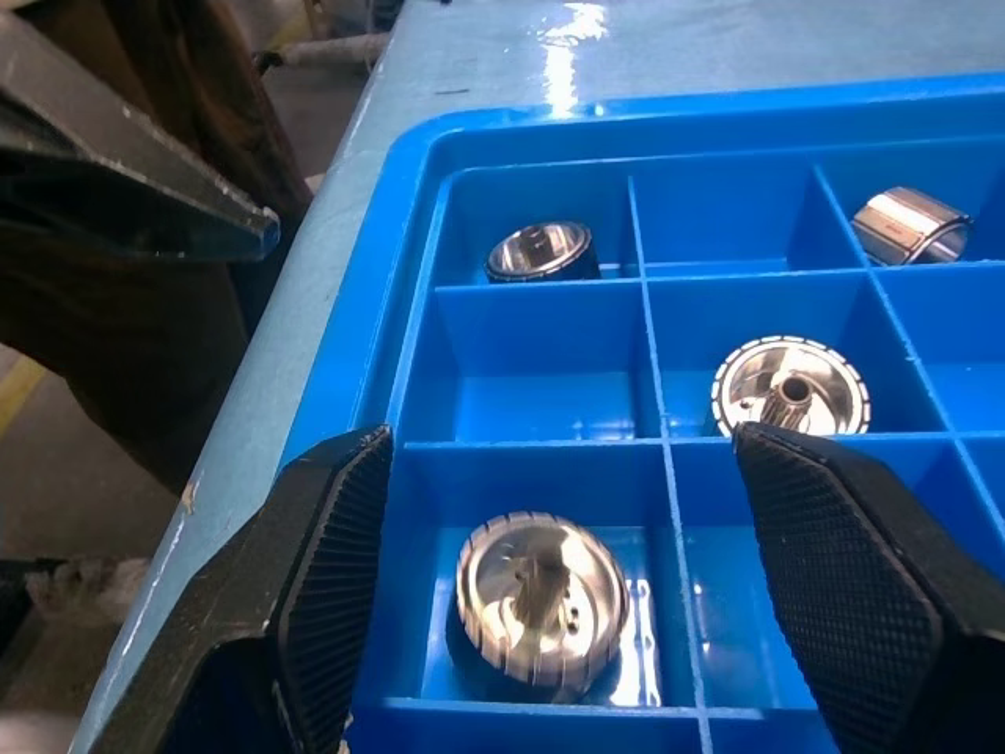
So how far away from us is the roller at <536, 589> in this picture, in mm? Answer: The roller at <536, 589> sits about 128 millimetres away.
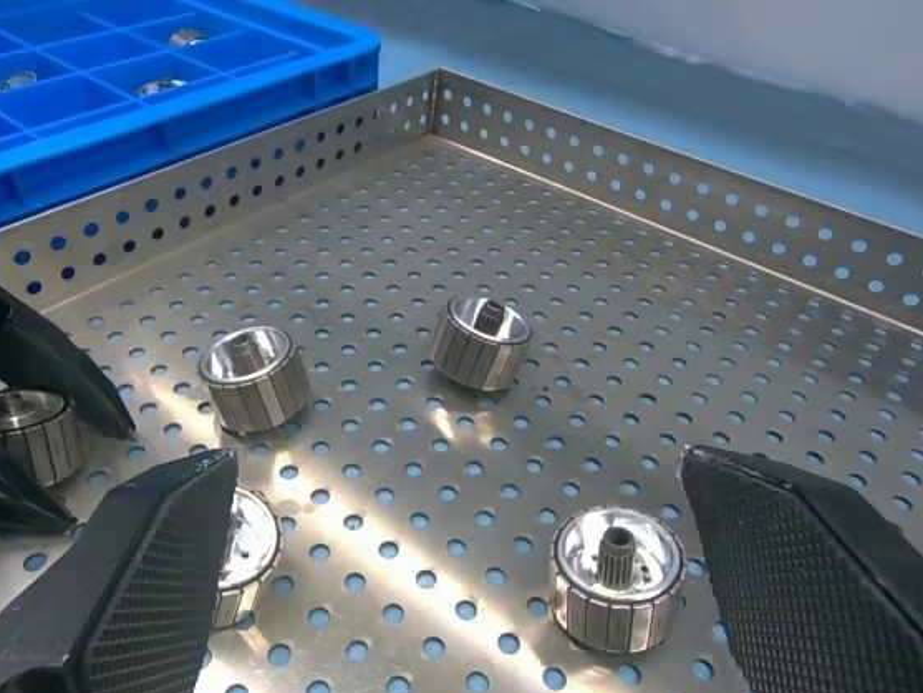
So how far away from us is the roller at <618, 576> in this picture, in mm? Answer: The roller at <618, 576> sits about 191 millimetres away.
